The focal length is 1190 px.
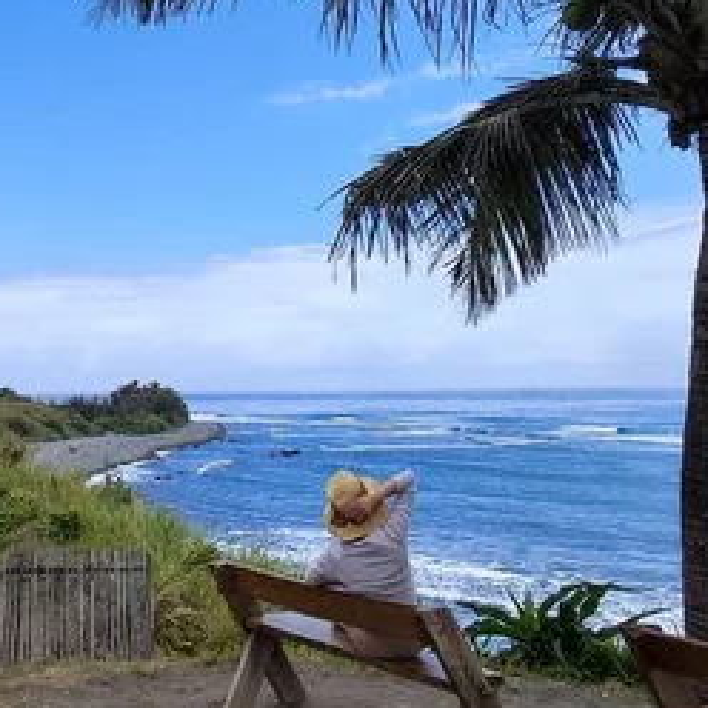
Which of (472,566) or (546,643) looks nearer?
(546,643)

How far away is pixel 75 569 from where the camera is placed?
26.6 feet

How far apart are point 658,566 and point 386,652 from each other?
26347mm

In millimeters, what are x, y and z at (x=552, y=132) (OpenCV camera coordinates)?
(1131, -1288, 6930)

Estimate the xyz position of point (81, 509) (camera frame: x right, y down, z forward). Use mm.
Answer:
(-3788, 2117, 16584)

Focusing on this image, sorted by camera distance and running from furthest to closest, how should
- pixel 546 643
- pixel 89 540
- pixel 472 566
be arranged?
pixel 472 566
pixel 89 540
pixel 546 643

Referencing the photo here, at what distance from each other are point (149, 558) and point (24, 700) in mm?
1634

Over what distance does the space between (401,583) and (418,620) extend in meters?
0.89

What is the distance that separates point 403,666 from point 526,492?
48.2m

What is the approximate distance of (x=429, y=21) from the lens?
617cm

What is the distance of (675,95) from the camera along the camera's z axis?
543cm

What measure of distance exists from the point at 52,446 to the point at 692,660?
5639 centimetres

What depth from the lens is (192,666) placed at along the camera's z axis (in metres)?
7.94

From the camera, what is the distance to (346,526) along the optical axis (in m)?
5.87

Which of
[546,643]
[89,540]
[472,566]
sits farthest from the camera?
[472,566]

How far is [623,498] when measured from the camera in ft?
170

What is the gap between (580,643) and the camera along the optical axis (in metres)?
7.95

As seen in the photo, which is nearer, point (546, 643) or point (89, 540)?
point (546, 643)

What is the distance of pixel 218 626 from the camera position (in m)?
8.74

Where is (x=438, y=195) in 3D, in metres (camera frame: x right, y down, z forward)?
(0.49, -0.94, 7.03)

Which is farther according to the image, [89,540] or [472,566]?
[472,566]

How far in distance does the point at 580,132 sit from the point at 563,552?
26645mm

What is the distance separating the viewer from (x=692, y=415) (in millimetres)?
5457
